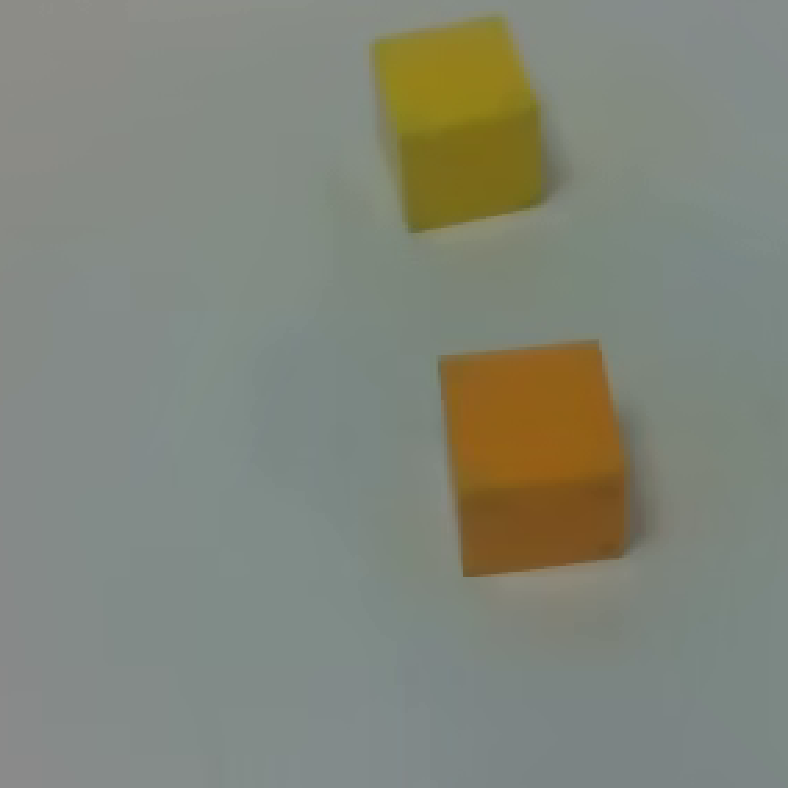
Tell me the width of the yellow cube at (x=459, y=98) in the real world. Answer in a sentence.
For the yellow cube at (x=459, y=98), the width is 1.6 inches.
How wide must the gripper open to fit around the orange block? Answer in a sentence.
A grasp on the orange block requires a jaw opening of about 1.5 inches.
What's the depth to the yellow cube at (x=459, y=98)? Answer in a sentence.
The distance from the camera to the yellow cube at (x=459, y=98) is 18.3 inches.
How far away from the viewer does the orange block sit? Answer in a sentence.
From the lens, the orange block is about 15.3 inches away.
